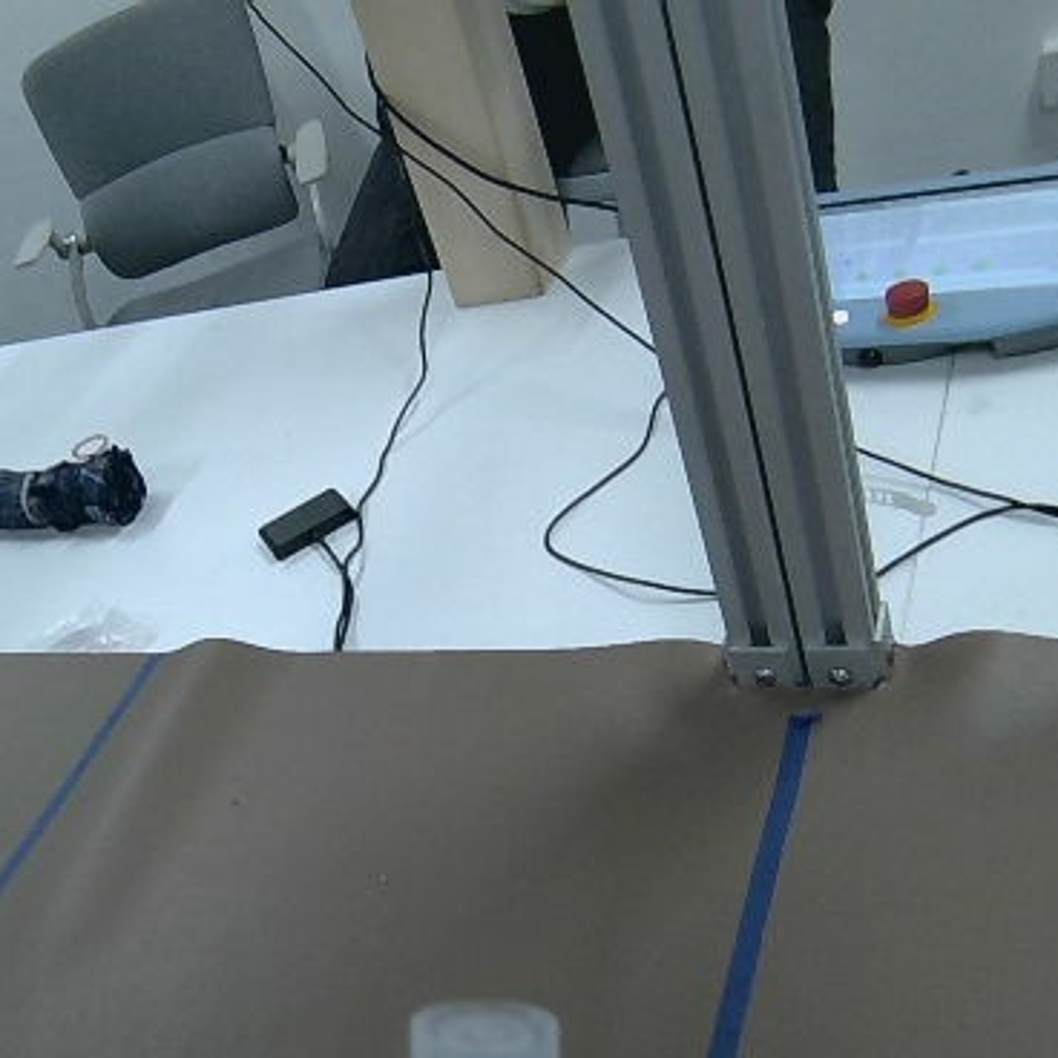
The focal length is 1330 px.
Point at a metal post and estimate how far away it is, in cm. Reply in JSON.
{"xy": [694, 93], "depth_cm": 43.9}
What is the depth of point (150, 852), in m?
0.689
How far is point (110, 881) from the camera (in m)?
0.683
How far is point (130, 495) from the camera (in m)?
1.201
